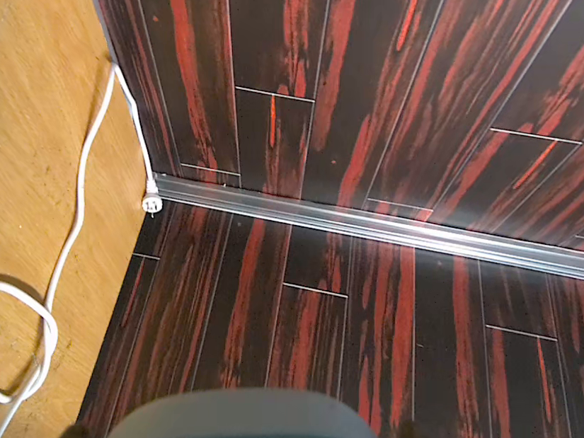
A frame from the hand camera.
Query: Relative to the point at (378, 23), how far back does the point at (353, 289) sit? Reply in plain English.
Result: Approximately 36.3 centimeters.
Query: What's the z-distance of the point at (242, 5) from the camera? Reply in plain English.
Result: Approximately 50.9 centimeters.
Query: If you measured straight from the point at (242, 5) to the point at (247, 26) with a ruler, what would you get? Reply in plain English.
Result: Close to 2.9 centimeters.
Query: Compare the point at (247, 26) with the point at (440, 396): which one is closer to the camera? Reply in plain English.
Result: The point at (247, 26), it seems.
